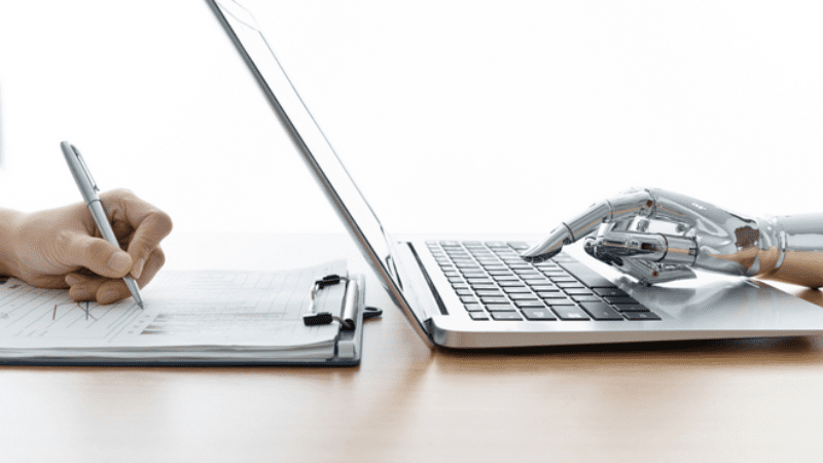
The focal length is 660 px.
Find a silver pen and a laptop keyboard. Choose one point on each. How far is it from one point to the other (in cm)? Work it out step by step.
Silver pen: at (95, 205), depth ≈ 48.0 cm
Laptop keyboard: at (531, 286), depth ≈ 49.8 cm
Offset in the image plane ≈ 32.8 cm
Depth offset = 49.8 − 48.0 = 1.8 cm
Total distance = √(offset in the image plane² + depth offset²) = √(32.8² + 1.8²) = 32.8 cm
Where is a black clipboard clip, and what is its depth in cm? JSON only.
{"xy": [346, 306], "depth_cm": 42.9}
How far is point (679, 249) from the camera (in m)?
0.487
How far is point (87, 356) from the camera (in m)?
0.375
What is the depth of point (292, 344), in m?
0.379
